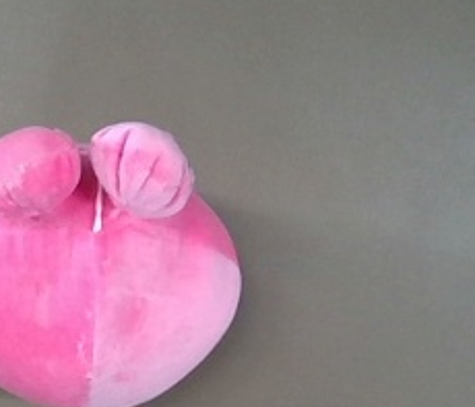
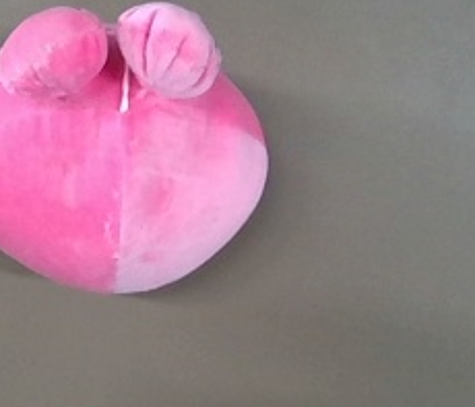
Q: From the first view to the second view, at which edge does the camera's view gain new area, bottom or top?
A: bottom
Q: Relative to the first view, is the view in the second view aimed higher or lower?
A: lower
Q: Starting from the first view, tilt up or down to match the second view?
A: down
